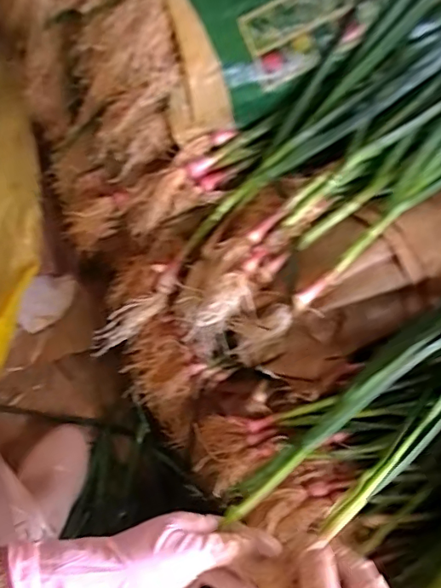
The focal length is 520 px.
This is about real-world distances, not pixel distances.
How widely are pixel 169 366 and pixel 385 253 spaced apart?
0.870 feet

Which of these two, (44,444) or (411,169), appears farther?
(44,444)

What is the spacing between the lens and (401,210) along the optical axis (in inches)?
22.97

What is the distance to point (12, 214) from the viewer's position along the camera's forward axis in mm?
781

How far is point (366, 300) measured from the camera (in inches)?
22.98

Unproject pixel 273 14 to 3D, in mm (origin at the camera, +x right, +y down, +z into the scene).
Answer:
(52, -291, 611)

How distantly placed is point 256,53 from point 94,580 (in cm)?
54.5

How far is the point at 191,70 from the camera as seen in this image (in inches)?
23.33

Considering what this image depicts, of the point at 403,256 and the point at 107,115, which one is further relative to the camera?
the point at 107,115

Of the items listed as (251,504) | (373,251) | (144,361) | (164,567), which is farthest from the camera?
(144,361)

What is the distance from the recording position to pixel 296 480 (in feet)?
1.713

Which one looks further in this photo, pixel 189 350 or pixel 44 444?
pixel 44 444

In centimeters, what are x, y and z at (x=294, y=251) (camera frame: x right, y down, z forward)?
(7.7, -4.1, 58.9)

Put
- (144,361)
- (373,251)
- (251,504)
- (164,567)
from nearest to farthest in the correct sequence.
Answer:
1. (164,567)
2. (251,504)
3. (373,251)
4. (144,361)

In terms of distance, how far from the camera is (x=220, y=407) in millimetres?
622

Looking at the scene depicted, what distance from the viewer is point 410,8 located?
642 mm

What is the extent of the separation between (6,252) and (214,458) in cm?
43.8

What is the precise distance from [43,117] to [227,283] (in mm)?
457

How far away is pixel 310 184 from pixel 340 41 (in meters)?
0.161

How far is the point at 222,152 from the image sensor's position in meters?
0.628

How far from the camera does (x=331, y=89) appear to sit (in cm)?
62.8

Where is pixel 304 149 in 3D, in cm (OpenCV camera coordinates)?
(8.8, -15.3, 61.4)

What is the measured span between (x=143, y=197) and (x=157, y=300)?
12.8cm
